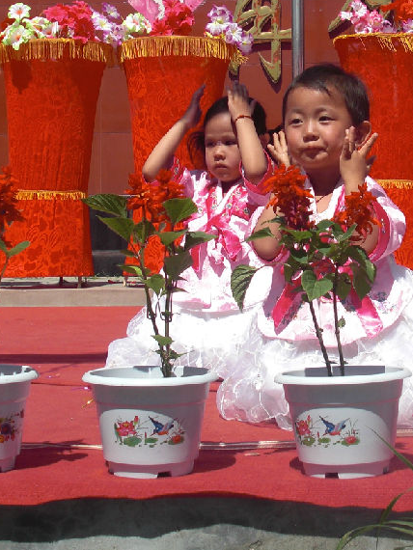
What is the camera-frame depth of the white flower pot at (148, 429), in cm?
223.6
